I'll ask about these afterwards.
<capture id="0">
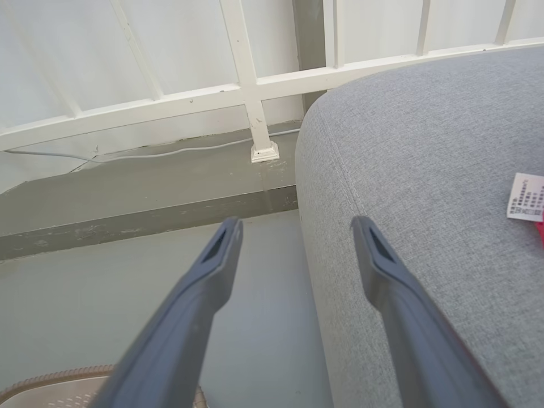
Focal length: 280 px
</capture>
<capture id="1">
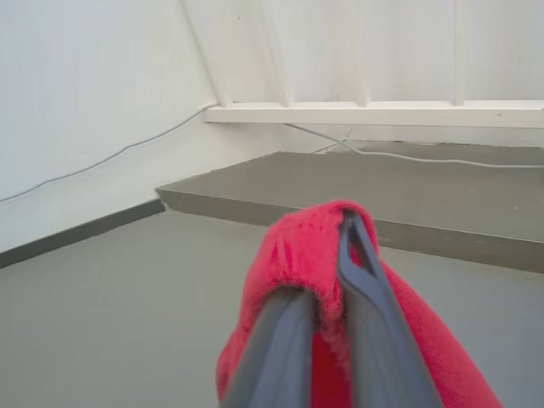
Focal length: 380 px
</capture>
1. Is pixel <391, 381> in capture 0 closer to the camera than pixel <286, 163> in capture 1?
yep
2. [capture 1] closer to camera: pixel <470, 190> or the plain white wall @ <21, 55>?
pixel <470, 190>
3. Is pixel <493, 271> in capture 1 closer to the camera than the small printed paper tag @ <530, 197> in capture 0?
nope
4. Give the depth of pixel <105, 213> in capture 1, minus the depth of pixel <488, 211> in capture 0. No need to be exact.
97cm
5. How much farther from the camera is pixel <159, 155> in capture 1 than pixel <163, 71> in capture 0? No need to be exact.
26cm
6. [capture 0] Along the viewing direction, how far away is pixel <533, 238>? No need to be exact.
13cm
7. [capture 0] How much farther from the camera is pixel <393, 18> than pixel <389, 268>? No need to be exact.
64cm
